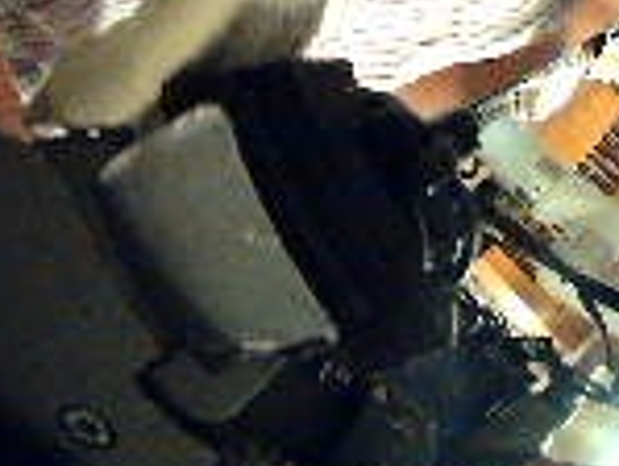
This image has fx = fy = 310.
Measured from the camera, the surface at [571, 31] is 10 inches away.
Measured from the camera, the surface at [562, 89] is 33 inches away.
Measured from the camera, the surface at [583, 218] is 16 inches away.
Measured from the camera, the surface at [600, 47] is 23 inches away.
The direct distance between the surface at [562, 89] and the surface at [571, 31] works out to 32 inches.
